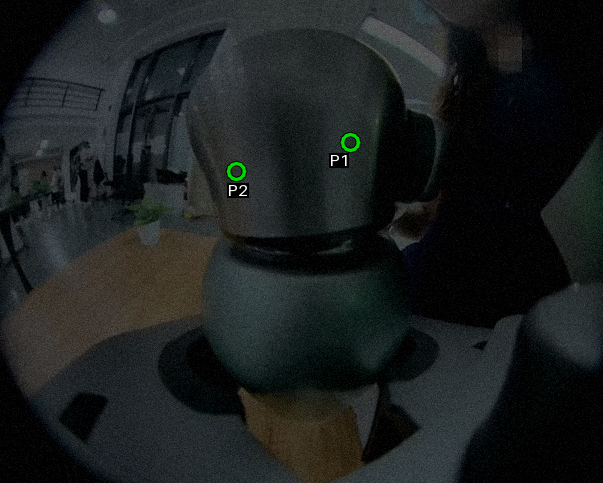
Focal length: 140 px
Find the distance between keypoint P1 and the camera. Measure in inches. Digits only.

1.3

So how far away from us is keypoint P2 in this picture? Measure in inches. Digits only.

1.6

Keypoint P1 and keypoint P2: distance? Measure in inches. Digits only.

1.4

